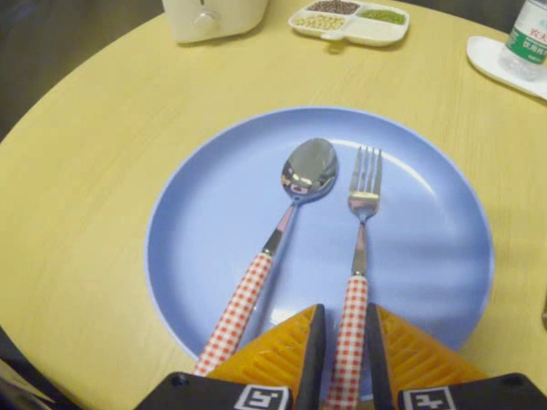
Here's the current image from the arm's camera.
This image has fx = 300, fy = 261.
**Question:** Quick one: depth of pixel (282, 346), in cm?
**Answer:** 11.0 centimeters

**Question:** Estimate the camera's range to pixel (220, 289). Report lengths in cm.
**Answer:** 17.5 centimeters

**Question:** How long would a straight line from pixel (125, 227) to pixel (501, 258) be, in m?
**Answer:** 0.287 meters

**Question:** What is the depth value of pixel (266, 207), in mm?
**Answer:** 201 millimeters

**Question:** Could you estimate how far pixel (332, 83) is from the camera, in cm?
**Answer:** 27.3 centimeters

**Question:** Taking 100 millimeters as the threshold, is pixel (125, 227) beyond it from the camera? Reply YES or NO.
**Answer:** YES

